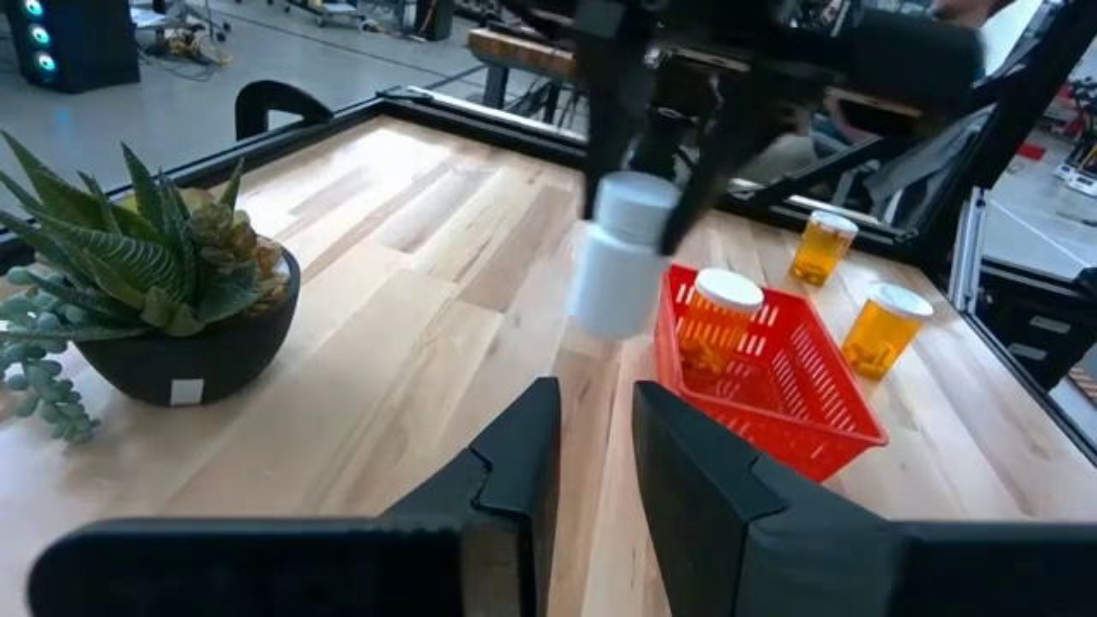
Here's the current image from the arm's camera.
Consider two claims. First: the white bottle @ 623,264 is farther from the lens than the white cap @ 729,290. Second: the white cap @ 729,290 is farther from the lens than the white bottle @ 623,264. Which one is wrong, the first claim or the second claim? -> the first claim
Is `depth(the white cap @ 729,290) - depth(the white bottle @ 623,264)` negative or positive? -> positive
